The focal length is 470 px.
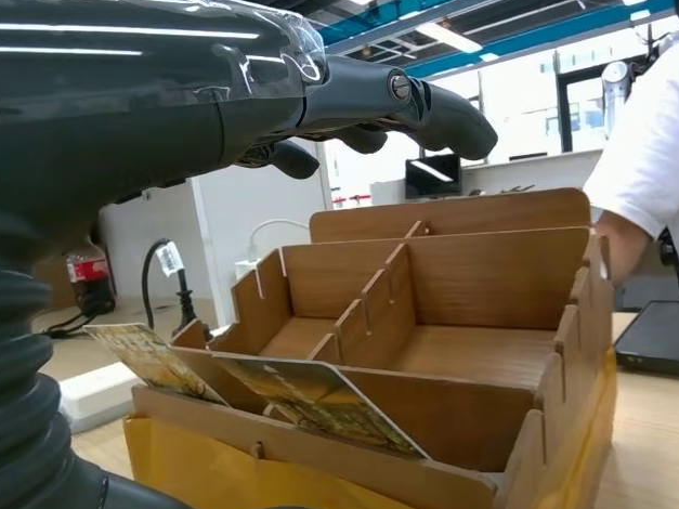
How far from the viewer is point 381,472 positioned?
0.485 feet

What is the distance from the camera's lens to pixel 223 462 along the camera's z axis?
0.199 m

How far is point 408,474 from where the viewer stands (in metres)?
0.141

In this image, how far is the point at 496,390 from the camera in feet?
0.497

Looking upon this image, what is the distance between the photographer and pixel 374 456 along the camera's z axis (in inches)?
5.83

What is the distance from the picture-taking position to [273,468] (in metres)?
0.180

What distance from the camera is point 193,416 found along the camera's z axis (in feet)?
0.686

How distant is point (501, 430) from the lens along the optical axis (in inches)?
6.07

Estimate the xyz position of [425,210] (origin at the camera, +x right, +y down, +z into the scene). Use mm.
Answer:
(53, -27, 287)

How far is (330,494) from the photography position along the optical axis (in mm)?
163
